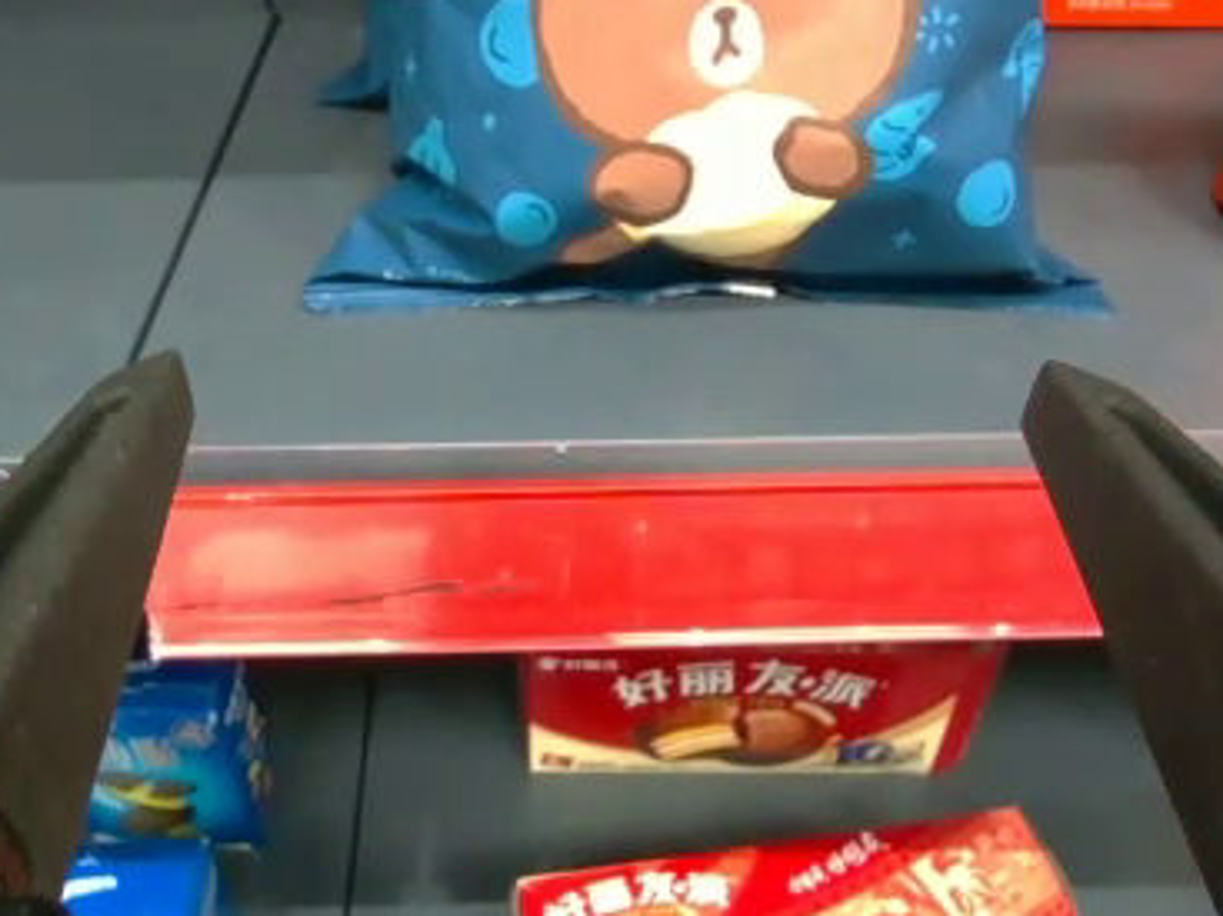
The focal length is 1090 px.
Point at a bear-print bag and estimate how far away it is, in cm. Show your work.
Pixel: (718, 38)
Opposite edges: (384, 68), (1041, 68)
Span in pixels = 1041 - 384 = 657 px
Real span: about 16.3 cm
Distance from the camera = focal length * real span / span in pixels = 1090 * 16.3 / 657 = 27.0 cm
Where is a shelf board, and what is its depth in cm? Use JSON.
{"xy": [471, 824], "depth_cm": 61.1}
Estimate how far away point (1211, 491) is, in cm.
10.0
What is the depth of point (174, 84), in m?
0.416
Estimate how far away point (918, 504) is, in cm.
24.7
